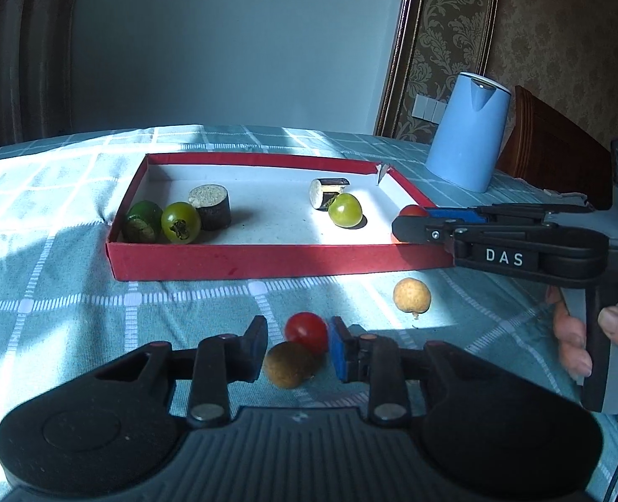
What's the depth of the tablecloth at 57,299 in this frame?
=> 6.5 inches
Find which of the brown fruit at 291,365 and point 103,386 lies farther from the camera.
=> the brown fruit at 291,365
Distance to point 253,205 exceeds distance to point 260,338 by how much?
=> 7.9 inches
Straight-line distance, the tablecloth at 57,299 to point 253,205?
=> 8.3 inches
need distance point 103,386 to the brown fruit at 291,365
=> 4.2 inches
